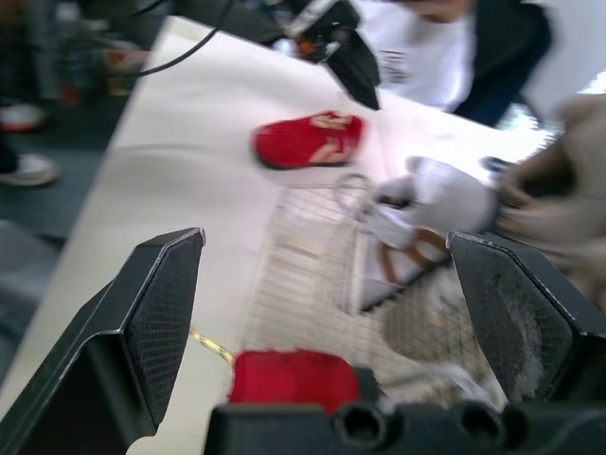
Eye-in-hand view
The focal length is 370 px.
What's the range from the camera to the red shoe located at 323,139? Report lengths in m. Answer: 0.46 m
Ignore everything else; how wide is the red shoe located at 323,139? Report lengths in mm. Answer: 59 mm
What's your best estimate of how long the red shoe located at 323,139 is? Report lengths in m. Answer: 0.14 m
